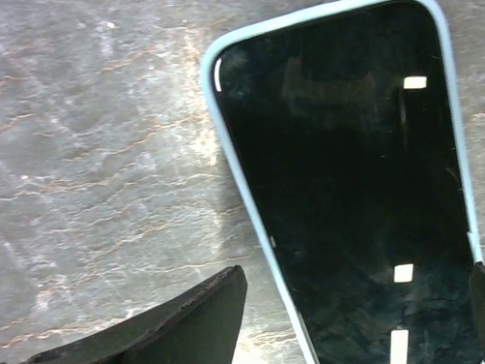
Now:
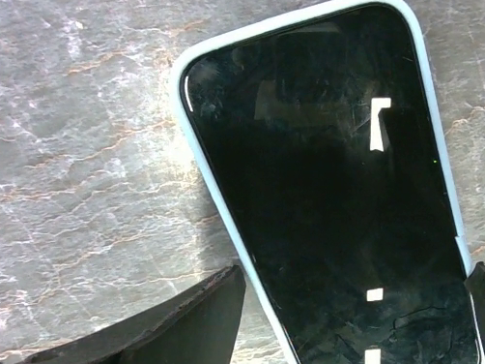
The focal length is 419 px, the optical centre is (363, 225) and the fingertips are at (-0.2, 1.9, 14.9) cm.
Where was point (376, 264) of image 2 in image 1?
[389, 253]
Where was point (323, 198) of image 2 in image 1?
[342, 191]
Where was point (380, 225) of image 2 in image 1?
[395, 216]
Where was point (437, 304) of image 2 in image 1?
[445, 296]
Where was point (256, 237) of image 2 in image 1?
[276, 221]
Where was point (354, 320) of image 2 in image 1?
[364, 306]
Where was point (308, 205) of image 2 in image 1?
[327, 193]
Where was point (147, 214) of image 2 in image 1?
[175, 205]
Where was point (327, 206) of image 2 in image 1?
[346, 199]
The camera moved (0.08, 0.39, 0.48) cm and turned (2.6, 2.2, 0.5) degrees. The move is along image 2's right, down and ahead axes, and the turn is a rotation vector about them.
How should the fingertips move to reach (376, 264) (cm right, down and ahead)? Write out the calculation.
Match in image 1: (389, 253)
Lens distortion: small
Without the rotation = (389, 253) rotated by (-2.6, -2.2, -0.5) degrees = (373, 272)
Disparity in y = 272 − 264 = 8 px, too small to triangulate
Estimated depth ≈ 15.3 cm
Right of the camera = (x − centre x) × depth ÷ focal length = (376 − 363) × 15.3 ÷ 419 = 0.5 cm
Down from the camera = (y − centre y) × depth ÷ focal length = (264 − 225) × 15.3 ÷ 419 = 1.4 cm
Offset = (right, down, depth) − fingertips = (0.5, 1.4, 15.3) − (-0.2, 1.9, 14.9) = (0.7, -0.5, 0.4) cm
Would the fingertips close on that exact spot? maybe
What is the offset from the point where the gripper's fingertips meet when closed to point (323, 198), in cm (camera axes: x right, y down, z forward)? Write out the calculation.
Match in image 1: (342, 191)
Lens distortion: small
Without the rotation = (342, 191) rotated by (-2.6, -2.2, -0.5) degrees = (326, 210)
Disparity in y = 210 − 198 = 12 px
Pixels from centre = 210 − 225 = -15 px
Depth = (focal length × move down − pixels from centre × move ahead) ÷ disparity = (419 × 0.39 − (-15) × 0.48) ÷ 12 = (163.41 − (-7.2)) ÷ 12 = 170.61 ÷ 12 = 14.2 cm
Right of the camera = (x − centre x) × depth ÷ focal length = (323 − 363) × 14.2 ÷ 419 = -1.4 cm
Down from the camera = (y − centre y) × depth ÷ focal length = (198 − 225) × 14.2 ÷ 419 = -0.9 cm
Offset = (right, down, depth) − fingertips = (-1.4, -0.9, 14.2) − (-0.2, 1.9, 14.9) = (-1.2, -2.8, -0.7) cm
Would the fingertips close on that exact spot? no
